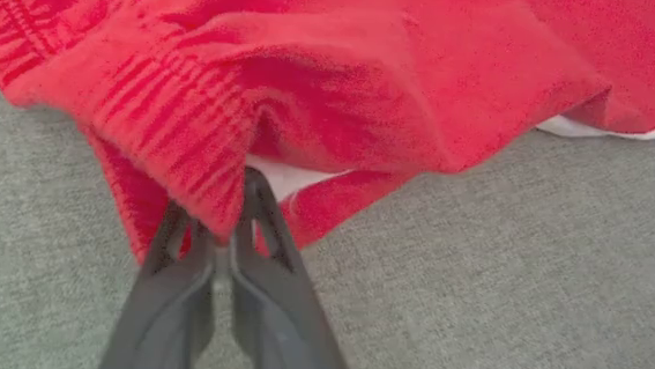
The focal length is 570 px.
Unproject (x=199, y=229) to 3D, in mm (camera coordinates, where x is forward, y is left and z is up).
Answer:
(88, 20, -7)

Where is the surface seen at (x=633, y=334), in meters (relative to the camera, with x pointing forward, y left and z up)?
(0.193, -0.095, -0.047)

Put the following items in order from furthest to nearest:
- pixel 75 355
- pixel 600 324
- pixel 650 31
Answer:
pixel 650 31, pixel 600 324, pixel 75 355

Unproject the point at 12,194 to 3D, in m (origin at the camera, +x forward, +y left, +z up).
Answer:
(0.130, 0.078, -0.003)

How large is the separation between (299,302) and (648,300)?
0.549 feet

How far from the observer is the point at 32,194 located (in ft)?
0.43

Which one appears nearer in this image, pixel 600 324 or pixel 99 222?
pixel 99 222

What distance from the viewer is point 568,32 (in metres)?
0.24

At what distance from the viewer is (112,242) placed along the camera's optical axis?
135 mm

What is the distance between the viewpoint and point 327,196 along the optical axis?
0.16m

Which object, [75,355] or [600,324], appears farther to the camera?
[600,324]

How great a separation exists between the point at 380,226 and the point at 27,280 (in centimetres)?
9.7

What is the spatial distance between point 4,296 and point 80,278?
0.056 ft

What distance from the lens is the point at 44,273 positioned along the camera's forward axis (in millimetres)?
125

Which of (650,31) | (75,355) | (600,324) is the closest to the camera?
(75,355)

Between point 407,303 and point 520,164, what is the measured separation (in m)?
0.08

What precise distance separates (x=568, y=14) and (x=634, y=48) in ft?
0.10

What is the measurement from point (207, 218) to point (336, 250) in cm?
7.7

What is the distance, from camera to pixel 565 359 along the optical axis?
17.7 centimetres

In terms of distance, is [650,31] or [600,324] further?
[650,31]

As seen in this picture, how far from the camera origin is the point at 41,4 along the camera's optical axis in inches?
5.41

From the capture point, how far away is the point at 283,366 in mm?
70

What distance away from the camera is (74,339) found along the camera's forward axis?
122 millimetres
